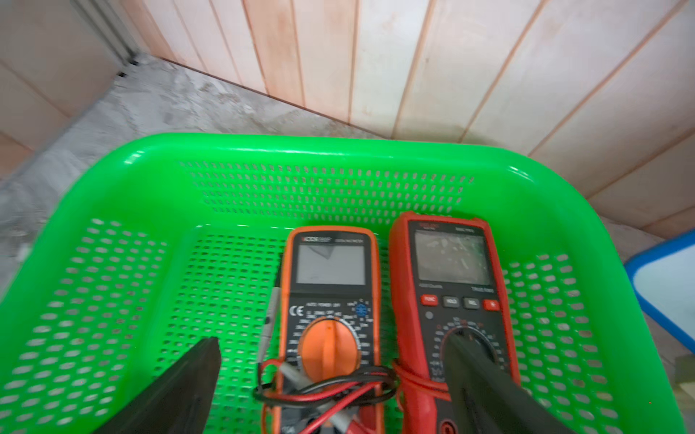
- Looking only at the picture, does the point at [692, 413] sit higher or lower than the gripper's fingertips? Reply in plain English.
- In the picture, the point at [692, 413] appears lower than the gripper's fingertips.
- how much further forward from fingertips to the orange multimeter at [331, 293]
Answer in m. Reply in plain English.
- The remaining forward travel before the fingers are even with the orange multimeter at [331, 293] is 0.083 metres.
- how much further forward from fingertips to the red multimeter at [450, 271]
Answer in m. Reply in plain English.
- The remaining forward travel before the fingers are even with the red multimeter at [450, 271] is 0.084 metres.
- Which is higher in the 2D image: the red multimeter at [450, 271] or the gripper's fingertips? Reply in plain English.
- The red multimeter at [450, 271] is higher in the 2D image.
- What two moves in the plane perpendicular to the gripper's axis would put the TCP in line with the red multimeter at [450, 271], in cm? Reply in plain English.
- To line the gripper up with the red multimeter at [450, 271] in its own frame, it should move 8.6 centimetres to the right and 3.0 centimetres down.
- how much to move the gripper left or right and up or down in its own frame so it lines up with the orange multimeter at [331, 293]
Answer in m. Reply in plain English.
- In the end effector's frame, pointing the fingers straight at the orange multimeter at [331, 293] calls for a shift of 0.004 metres to the left and 0.050 metres down.
